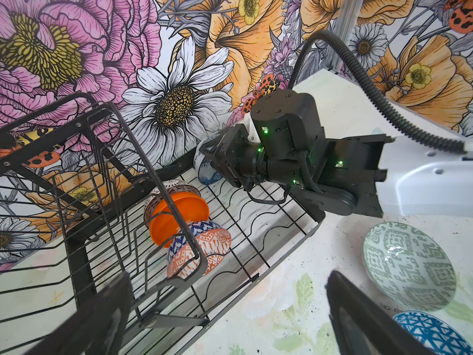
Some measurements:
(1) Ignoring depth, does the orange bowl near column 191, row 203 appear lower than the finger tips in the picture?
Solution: No
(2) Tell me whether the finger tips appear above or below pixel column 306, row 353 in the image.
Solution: Above
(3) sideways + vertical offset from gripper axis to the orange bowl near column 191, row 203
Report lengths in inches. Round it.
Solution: Left 3 in; down 5 in
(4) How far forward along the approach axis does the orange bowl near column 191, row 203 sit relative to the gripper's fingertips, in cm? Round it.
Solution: 25 cm
